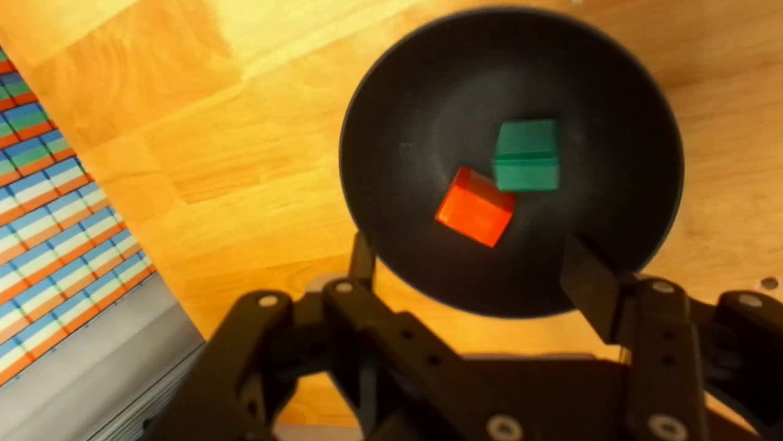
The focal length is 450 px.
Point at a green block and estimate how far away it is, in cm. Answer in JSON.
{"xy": [528, 156], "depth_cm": 23.3}
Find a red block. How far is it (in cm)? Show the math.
Location: (479, 208)
Edges: (447, 192), (507, 224)
Apparent span = sqrt((507 - 447)^2 + (224 - 192)^2) = 68 px
Actual span: about 4.2 cm
Depth = focal length * actual span / apparent span = 450 * 4.2 / 68 = 27.8 cm
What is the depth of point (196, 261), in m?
0.475
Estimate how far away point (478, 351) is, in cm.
39.7
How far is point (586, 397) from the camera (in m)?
0.086
